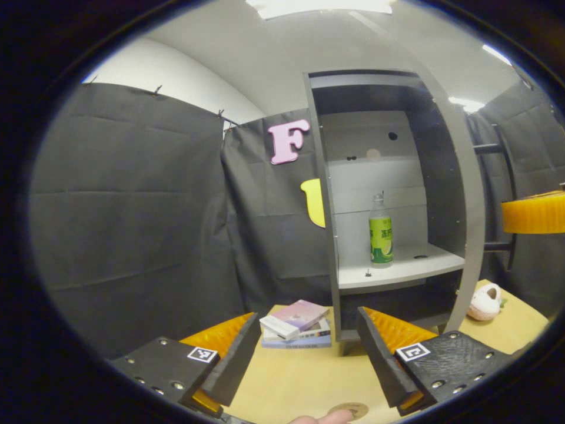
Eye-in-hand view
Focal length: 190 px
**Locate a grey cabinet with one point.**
<333, 235>

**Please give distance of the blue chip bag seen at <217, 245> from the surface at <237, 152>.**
not visible

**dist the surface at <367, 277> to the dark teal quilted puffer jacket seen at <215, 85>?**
not in view

